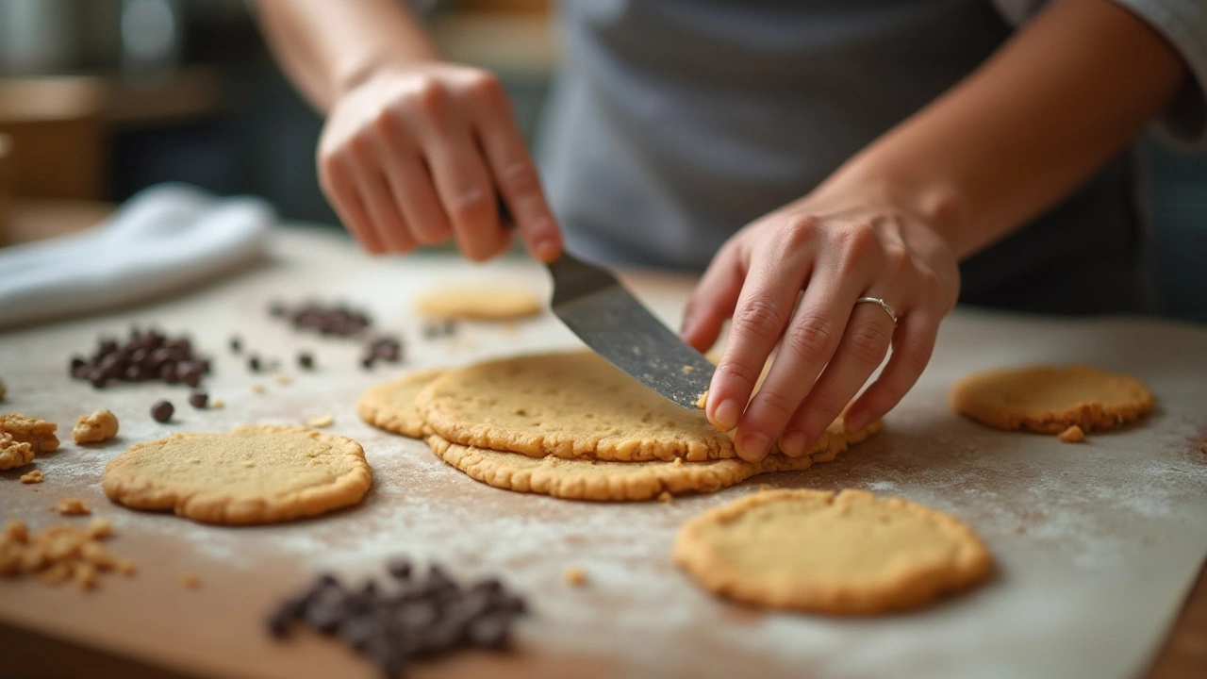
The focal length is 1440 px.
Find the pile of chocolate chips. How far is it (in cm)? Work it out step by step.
Pixel: (404, 614)
Opposite edges: (272, 614), (521, 614)
Size in pixels = 521 − 272 = 249 px
Actual size ≈ 7.9 cm
Distance from the camera = focal length × actual size / size in pixels = 1440 × 7.9 / 249 = 45.7 cm
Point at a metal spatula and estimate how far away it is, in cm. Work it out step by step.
Pixel: (626, 331)
Opposite edges: (550, 267), (702, 394)
Size in pixels = √((702 − 550)² + (394 − 267)²) = 198 px
Actual size ≈ 8.8 cm
Distance from the camera = focal length × actual size / size in pixels = 1440 × 8.8 / 198 = 64.0 cm
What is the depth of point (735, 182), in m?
0.824
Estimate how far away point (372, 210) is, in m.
0.710
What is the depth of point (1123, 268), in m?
0.817
